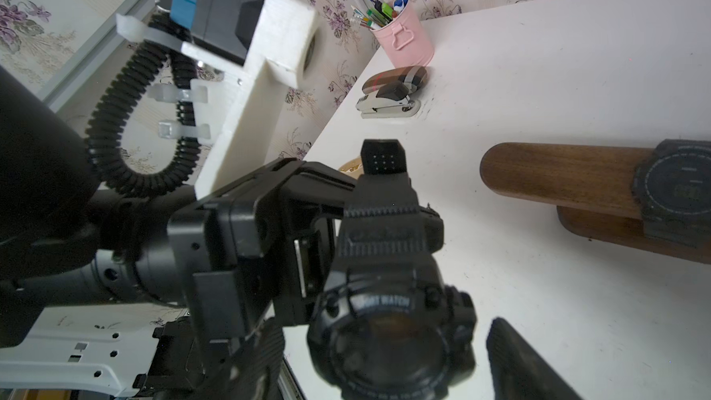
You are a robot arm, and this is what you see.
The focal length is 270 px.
How much farther forward along the approach axis is the watch than the fingertips in millimetres?
~91mm
Looking at the image, does the watch sit to the right of the end effector? Reply YES or NO.
YES
In the wrist camera's image, what's the vertical gap between the watch and the gripper's pointing direction in millimetres?
7mm up
